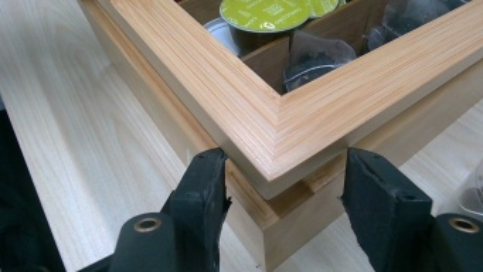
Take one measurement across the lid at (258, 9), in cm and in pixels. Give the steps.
Physical span ~ 5.1 cm
Opposite edges: (220, 9), (309, 9)
Apparent span = 309 - 220 = 89 px
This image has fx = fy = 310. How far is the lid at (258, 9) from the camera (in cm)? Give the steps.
Depth = focal length * physical span / apparent span = 310 * 5.1 / 89 = 17.8 cm
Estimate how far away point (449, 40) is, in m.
0.130
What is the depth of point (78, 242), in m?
0.185
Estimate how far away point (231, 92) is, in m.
0.104
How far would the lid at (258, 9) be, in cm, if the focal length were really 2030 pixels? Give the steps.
Depth = focal length * physical span / apparent span = 2030 * 5.1 / 89 = 116.3 cm
